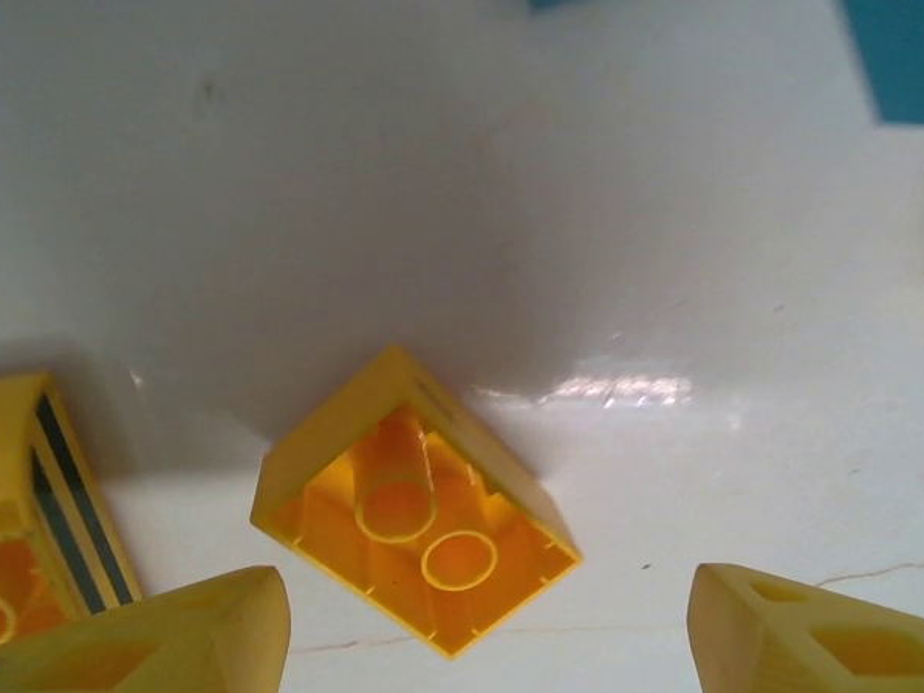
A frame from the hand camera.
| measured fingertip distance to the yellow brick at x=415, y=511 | 17 mm. |
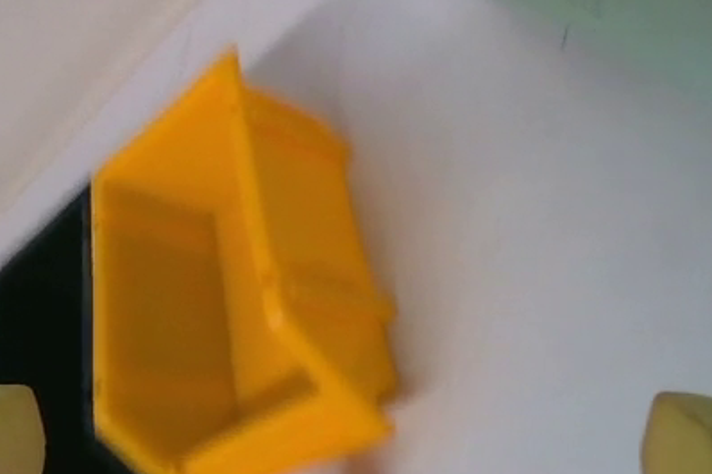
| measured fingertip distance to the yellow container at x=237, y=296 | 303 mm. |
